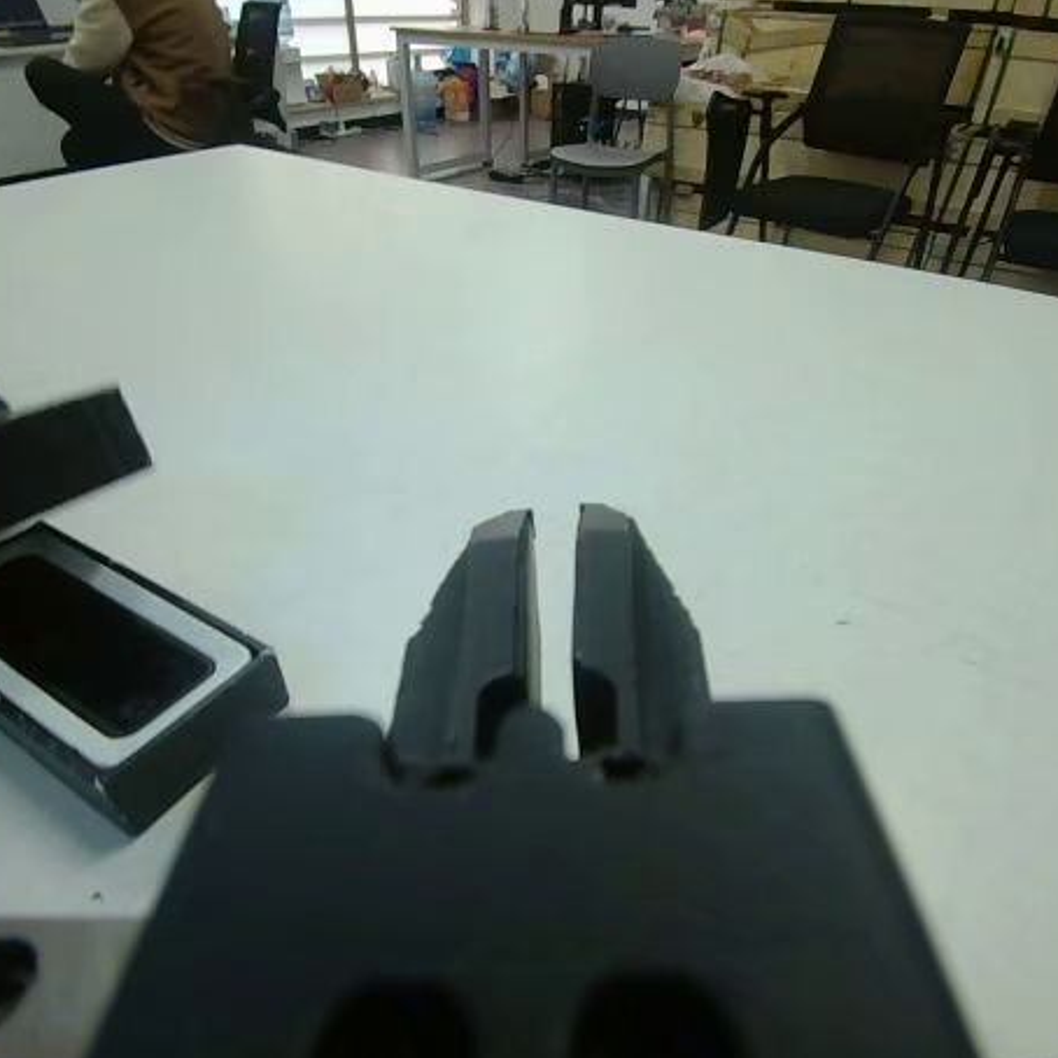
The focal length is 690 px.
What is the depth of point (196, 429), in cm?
31.1
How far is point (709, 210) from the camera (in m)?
2.269
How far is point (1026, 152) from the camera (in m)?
1.935
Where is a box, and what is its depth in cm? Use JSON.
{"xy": [117, 681], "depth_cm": 17.2}
